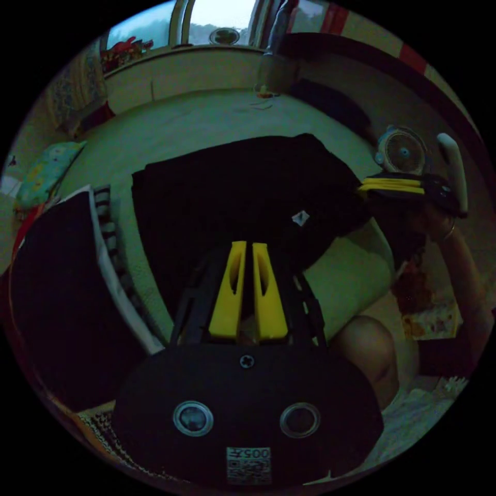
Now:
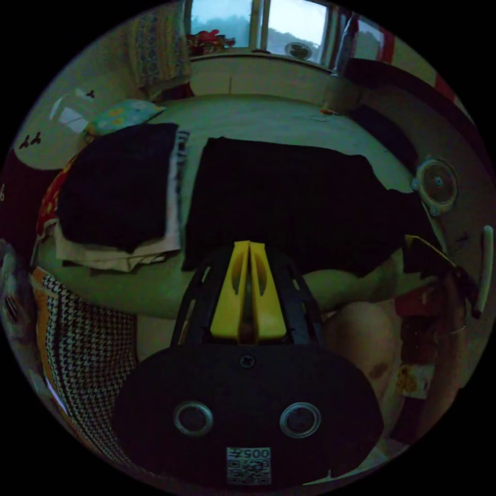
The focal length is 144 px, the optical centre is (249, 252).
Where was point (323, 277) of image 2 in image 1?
[337, 319]
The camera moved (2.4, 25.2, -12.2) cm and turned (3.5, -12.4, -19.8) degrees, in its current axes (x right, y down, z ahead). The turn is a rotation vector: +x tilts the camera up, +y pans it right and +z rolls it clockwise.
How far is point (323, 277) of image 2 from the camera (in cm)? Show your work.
In image 1: (337, 319)
Lens distortion: too large to triangulate
Estimated depth ≈ 43.2 cm
